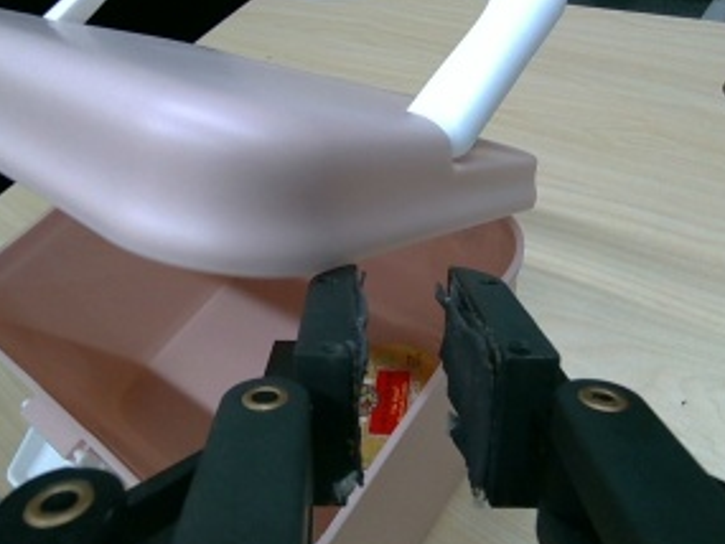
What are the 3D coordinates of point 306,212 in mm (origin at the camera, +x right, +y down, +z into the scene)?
(-9, -9, 87)

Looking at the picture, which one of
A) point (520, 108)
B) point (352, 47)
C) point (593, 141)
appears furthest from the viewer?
point (352, 47)

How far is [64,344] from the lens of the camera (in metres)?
0.30

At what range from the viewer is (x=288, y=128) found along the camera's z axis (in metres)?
0.08

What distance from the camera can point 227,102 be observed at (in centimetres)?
8.3

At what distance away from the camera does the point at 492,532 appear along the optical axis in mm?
260

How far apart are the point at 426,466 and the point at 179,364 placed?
20.6 cm

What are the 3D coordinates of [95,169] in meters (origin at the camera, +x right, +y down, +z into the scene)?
(-0.054, -0.021, 0.111)

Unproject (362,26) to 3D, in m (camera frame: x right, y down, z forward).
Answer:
(0.000, -0.257, 0.580)

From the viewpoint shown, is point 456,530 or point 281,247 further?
point 456,530

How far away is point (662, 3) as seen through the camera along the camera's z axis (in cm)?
156.2

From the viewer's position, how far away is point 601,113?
426mm

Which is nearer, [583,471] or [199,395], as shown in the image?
[583,471]

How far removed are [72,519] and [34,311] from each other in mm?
269

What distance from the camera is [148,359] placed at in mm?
355

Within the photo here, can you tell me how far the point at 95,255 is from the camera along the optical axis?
30.0 cm

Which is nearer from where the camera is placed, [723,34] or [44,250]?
[44,250]

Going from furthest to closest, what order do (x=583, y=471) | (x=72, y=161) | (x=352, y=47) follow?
(x=352, y=47) > (x=72, y=161) > (x=583, y=471)

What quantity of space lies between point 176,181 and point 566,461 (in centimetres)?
6.6

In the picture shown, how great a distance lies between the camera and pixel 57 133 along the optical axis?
0.12 metres

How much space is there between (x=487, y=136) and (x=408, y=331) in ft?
0.65

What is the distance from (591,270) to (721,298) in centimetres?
7.0
